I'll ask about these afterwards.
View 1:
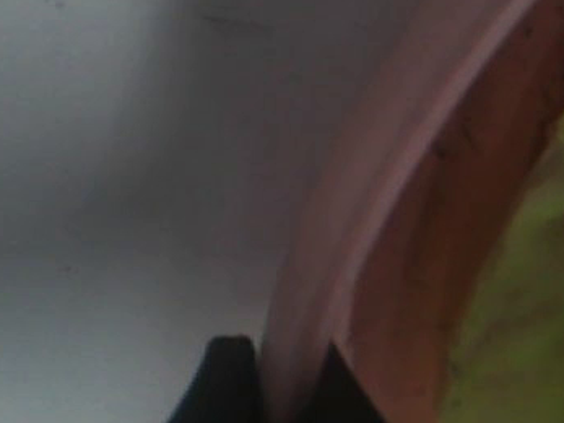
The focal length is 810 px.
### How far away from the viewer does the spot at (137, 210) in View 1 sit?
Approx. 13.6 centimeters.

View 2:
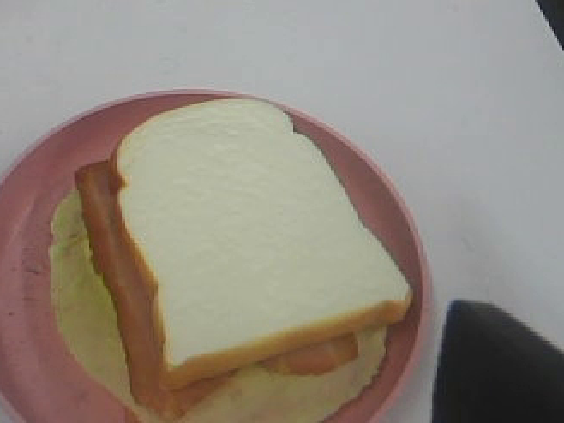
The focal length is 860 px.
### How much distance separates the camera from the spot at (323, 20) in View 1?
Approx. 13.2 centimeters.

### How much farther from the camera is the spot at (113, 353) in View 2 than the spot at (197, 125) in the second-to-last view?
23.5 centimeters.

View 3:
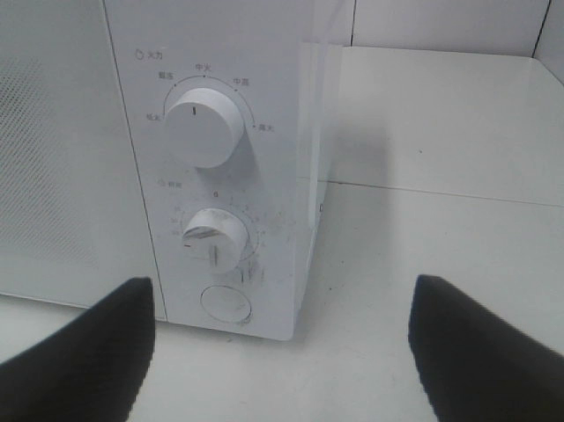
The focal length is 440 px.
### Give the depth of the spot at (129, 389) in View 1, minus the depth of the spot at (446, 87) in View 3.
-66.4 centimeters.

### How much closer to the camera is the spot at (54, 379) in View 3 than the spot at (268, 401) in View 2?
29.8 centimeters.

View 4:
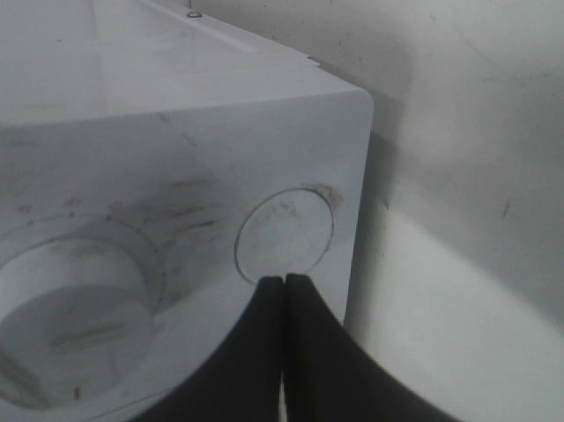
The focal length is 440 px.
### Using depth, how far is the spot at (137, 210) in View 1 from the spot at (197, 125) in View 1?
Approx. 1.8 centimeters.

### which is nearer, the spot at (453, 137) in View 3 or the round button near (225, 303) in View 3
The round button near (225, 303) in View 3.

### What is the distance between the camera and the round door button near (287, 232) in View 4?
Approx. 13.9 centimeters.

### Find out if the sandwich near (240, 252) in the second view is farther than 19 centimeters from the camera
Yep.

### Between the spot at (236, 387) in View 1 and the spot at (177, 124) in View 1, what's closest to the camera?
The spot at (236, 387) in View 1.

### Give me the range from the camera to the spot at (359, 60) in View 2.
Approx. 52.5 centimeters.

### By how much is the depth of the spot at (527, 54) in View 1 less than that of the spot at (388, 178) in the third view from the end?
31.7 centimeters.

